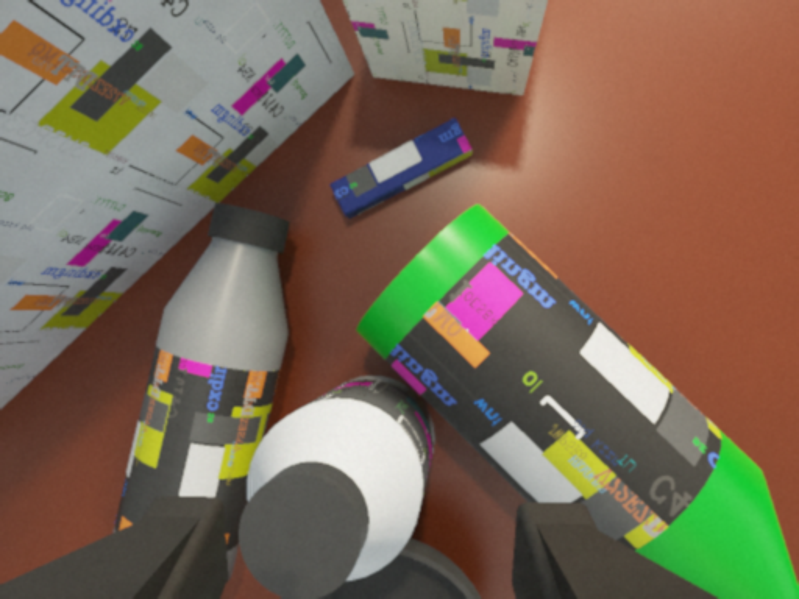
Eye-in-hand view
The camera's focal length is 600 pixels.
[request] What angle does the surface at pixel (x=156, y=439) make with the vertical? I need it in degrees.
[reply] 72 degrees
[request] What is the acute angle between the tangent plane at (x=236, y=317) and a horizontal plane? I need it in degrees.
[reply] 35 degrees
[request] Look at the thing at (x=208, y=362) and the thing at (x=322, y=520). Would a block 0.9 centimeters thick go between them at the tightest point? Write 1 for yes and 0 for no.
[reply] 1
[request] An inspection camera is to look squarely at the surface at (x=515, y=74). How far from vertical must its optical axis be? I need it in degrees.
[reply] 90 degrees
